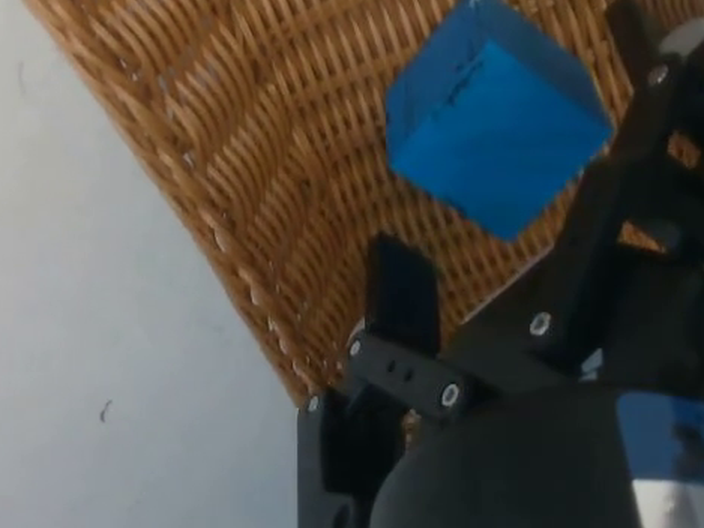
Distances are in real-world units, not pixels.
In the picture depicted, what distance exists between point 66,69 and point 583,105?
18.7cm

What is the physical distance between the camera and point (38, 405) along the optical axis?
447 mm

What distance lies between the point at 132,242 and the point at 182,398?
3.61 inches

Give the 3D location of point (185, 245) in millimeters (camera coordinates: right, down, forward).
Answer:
(-69, -8, 384)

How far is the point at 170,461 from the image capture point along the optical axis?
0.467 metres

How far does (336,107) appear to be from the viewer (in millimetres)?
327

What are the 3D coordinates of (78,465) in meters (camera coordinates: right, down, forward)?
(-0.138, 0.102, 0.472)

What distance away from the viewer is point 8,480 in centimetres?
48.1

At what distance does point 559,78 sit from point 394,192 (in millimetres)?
96

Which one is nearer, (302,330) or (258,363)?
(302,330)

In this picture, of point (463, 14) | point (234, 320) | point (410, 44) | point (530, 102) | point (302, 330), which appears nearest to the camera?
point (530, 102)

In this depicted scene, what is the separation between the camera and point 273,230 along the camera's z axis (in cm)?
32.7

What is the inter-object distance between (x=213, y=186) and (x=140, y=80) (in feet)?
0.137

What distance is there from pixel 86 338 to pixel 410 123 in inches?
8.27

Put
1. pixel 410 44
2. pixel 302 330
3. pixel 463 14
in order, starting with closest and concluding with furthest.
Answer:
pixel 463 14
pixel 410 44
pixel 302 330

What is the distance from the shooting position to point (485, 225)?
292 millimetres

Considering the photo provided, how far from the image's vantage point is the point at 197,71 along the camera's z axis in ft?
0.980

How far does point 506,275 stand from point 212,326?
0.134m

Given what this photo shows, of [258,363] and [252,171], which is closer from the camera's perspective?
[252,171]

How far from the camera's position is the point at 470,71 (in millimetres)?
259

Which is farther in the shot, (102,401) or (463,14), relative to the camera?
(102,401)

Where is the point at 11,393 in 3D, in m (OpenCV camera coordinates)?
(-0.160, 0.061, 0.443)

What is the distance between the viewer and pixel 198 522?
49.5cm
